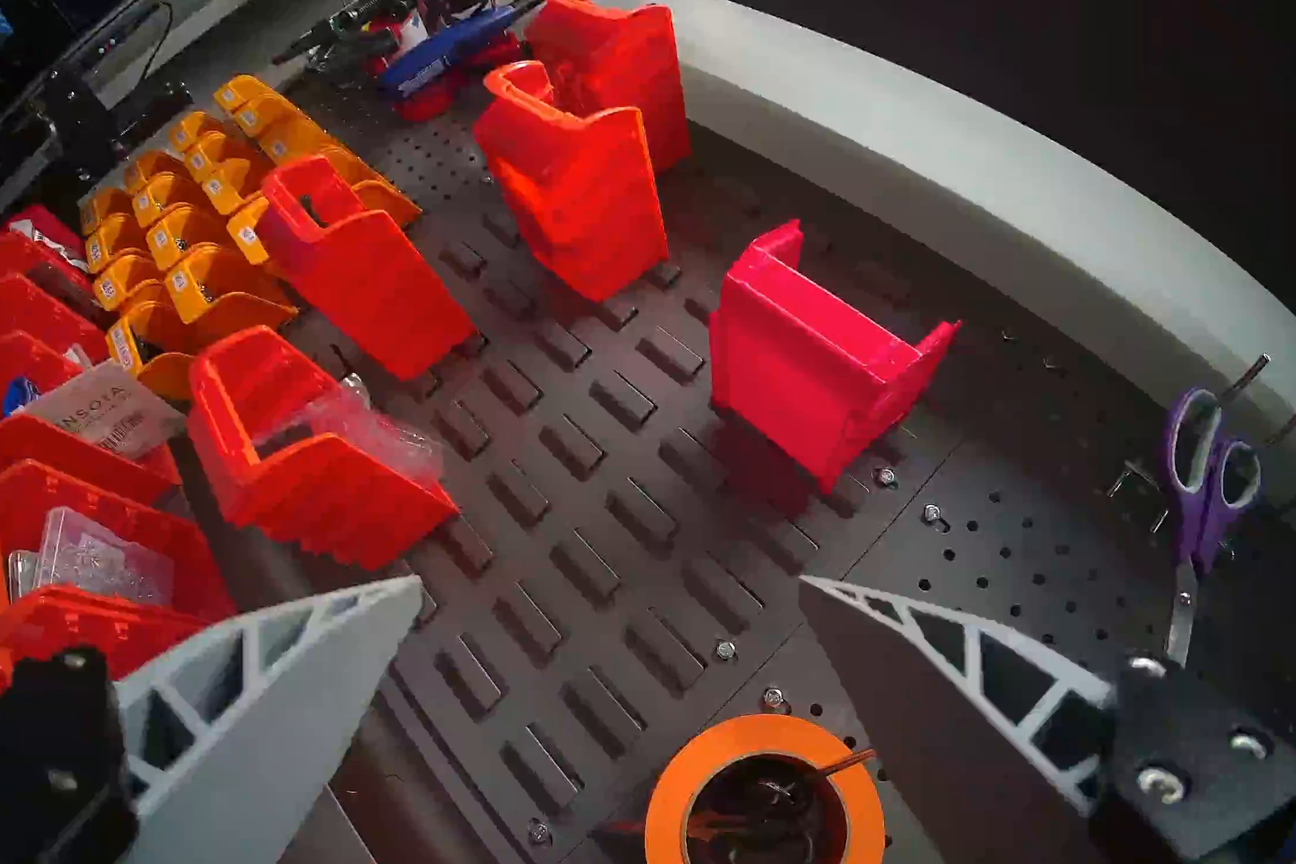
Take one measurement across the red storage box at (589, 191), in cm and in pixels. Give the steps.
True size ~ 17.3 cm
Edge pixels: (524, 61), (634, 279)
Size in pixels = sqrt((634 - 524)**2 + (279 - 61)**2) = 244 px
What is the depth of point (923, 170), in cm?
60.5
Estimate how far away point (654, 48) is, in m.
0.393
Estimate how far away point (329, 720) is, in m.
0.079
